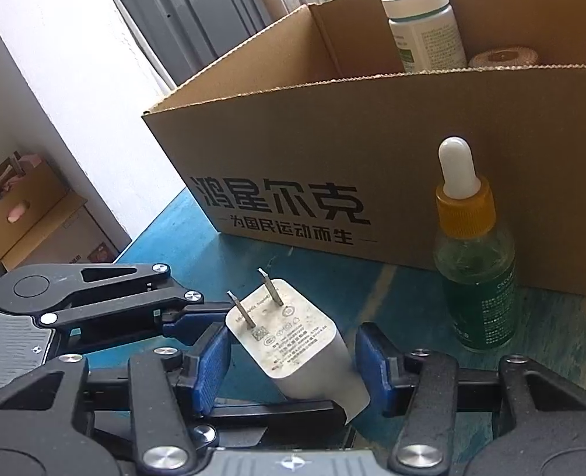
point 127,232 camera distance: 99.0cm
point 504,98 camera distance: 12.7cm
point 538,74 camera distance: 11.3cm
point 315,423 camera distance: 12.6cm
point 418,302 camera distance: 21.1cm
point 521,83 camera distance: 11.9cm
